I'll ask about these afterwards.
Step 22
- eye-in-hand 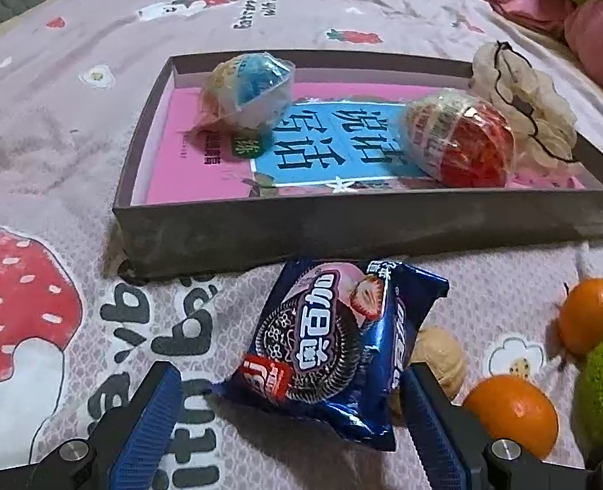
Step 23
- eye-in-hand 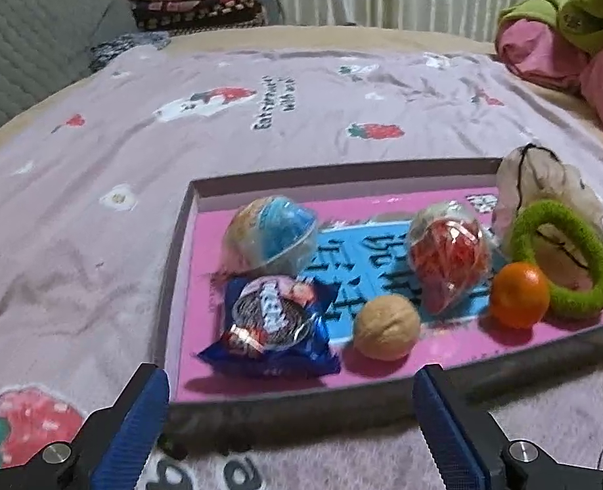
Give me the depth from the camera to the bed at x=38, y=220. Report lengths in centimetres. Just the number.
32.3
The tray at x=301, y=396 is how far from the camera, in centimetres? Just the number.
15.4
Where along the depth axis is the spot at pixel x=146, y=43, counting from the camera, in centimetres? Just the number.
125.7
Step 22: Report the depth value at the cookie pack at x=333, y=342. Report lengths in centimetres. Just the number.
11.9
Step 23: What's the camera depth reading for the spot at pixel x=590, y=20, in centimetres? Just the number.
65.1
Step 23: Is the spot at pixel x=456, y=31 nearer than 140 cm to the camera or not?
No
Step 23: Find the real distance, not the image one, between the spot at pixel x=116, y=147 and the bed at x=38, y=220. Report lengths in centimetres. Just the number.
16.1
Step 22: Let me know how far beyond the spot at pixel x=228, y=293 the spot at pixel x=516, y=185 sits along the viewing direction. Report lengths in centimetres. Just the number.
7.4
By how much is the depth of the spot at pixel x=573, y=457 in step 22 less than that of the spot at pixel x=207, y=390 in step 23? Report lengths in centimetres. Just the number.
6.9
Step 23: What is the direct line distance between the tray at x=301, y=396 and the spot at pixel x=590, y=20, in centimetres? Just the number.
101.4
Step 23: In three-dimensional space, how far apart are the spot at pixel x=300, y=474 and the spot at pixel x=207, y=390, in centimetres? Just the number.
6.2
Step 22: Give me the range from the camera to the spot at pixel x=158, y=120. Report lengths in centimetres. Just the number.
25.3
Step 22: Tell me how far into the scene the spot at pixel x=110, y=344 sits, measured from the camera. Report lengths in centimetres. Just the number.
14.2
